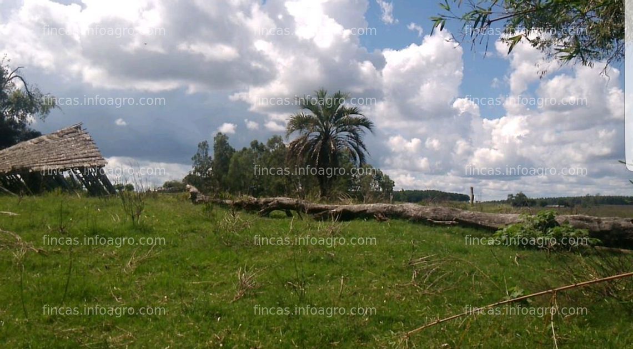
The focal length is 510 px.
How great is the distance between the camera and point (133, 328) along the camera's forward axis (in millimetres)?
6410

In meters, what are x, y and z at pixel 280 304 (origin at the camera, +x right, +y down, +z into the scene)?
(-0.51, 1.82, 7.15)

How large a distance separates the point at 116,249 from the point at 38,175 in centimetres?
1395

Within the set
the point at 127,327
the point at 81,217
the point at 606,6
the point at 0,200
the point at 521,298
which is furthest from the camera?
the point at 0,200

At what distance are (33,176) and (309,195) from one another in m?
12.4

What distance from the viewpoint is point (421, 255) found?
31.4ft

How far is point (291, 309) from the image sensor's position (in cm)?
696

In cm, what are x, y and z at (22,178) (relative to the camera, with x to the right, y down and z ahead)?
(-1208, 18, 2097)

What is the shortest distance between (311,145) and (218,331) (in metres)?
17.7

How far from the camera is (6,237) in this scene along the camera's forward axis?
32.6 ft

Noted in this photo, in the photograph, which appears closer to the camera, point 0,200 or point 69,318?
point 69,318

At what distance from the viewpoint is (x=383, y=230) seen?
12461mm

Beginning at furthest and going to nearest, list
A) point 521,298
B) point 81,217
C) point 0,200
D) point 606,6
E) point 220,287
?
point 0,200 > point 81,217 > point 220,287 > point 606,6 > point 521,298

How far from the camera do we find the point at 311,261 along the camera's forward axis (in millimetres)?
9273

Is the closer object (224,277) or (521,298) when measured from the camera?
(521,298)

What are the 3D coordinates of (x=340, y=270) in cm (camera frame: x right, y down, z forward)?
(40, 165, 874)

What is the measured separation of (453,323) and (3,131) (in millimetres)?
35769

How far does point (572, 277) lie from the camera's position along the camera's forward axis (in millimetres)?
6324

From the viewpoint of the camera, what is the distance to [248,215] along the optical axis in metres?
14.3

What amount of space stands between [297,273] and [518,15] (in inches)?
200

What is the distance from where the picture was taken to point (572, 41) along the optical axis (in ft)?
21.9

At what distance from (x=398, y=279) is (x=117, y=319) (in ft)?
14.1

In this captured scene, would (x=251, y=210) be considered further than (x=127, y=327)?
Yes
